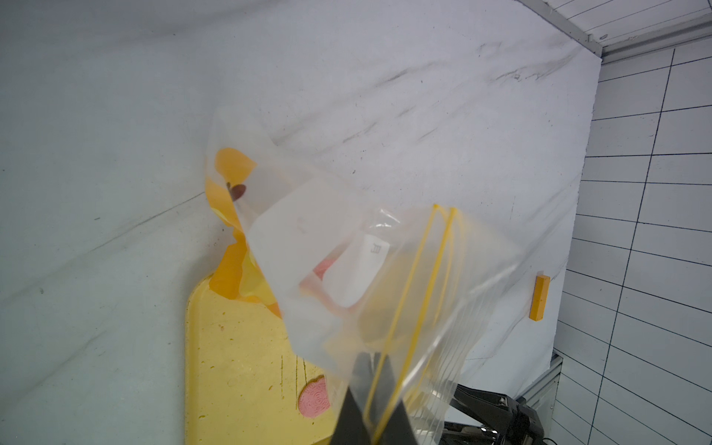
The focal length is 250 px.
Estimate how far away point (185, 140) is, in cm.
18.8
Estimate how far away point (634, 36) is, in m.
0.501
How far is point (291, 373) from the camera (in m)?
0.264
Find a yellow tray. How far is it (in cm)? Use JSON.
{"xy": [248, 377], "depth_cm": 24.0}
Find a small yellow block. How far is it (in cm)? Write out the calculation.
Pixel: (542, 280)
Edge pixels: (535, 321), (544, 275)
Span in the image = sqrt((544 - 535)**2 + (321 - 275)**2) = 47 px
Actual span ~ 9.4 cm
Distance from the camera = focal length * actual span / span in the image = 250 * 9.4 / 47 = 50.0 cm
